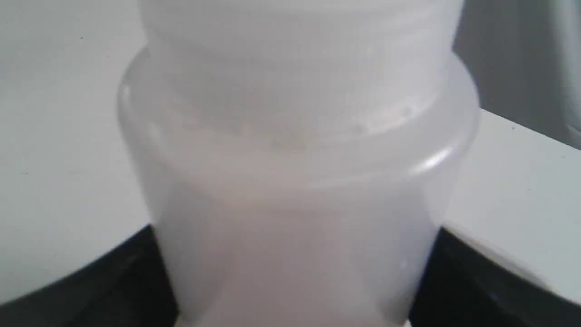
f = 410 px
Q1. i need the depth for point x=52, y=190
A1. 10.1 in

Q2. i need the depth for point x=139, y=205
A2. 10.2 in

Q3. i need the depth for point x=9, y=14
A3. 16.7 in

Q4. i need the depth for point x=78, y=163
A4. 11.0 in

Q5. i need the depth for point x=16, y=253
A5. 8.7 in

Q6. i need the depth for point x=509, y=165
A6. 13.8 in

